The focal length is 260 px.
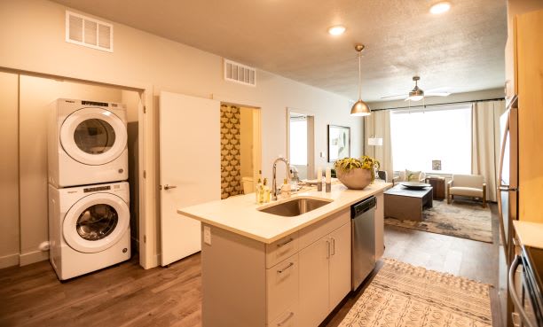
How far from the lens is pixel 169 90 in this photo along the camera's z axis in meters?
2.98

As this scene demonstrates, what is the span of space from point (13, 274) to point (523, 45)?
4861 mm

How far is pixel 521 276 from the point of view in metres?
1.25

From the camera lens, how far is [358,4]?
2262 mm

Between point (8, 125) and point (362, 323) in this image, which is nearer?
point (362, 323)

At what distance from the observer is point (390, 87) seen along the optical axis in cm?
545

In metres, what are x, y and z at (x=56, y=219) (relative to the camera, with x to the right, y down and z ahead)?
(-2.23, 0.58, 2.65)

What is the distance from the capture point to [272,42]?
3078 mm

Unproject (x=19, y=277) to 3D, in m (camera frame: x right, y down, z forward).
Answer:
(-2.62, 1.19, 2.65)

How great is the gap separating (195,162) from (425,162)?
630 cm

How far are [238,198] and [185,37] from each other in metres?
1.98

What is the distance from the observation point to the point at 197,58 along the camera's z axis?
3.24 m

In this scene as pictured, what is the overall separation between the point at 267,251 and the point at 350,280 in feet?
4.18

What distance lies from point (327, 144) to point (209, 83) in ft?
11.0

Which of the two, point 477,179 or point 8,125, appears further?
point 477,179

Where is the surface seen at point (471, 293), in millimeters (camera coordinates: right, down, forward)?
(1825, 1189, 2332)

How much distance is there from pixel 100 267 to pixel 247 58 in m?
3.12

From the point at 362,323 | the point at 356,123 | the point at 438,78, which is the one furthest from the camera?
the point at 356,123

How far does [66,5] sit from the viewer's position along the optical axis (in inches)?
88.4

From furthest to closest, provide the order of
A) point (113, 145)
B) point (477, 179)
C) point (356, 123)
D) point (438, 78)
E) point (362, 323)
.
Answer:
point (356, 123), point (477, 179), point (438, 78), point (113, 145), point (362, 323)

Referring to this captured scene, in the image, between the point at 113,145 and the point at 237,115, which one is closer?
the point at 113,145

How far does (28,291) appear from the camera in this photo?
2.40m

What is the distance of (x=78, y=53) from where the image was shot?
2.32 m
